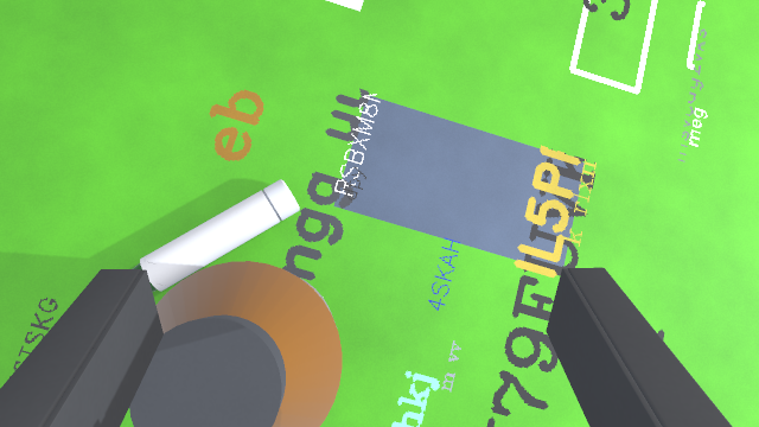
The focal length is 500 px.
Question: How far would the fingers have to move in a straight line to touch the marker? In mm, please. A rough figure will do.
Answer: 153

Question: What's the distance from the claw tips to point (236, 78)? In mm, please. A rough figure will do.
Answer: 199

Question: Say whether the bottle is left of the gripper. Yes or no?
Answer: yes

Question: State whether point (331, 300) appears left or right of the gripper.
Answer: left

